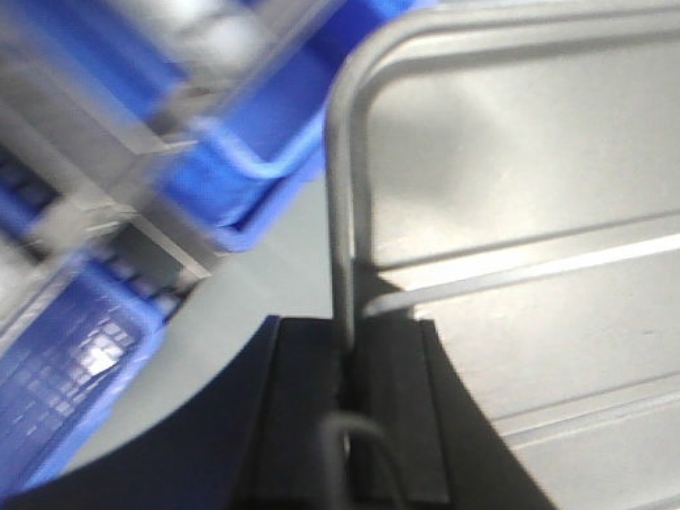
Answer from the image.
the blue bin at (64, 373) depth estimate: 0.795 m
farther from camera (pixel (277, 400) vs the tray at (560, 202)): the tray at (560, 202)
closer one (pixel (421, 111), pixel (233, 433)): pixel (233, 433)
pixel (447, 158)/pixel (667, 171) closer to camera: pixel (447, 158)
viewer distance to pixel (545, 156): 0.133 m
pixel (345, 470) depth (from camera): 0.091 m
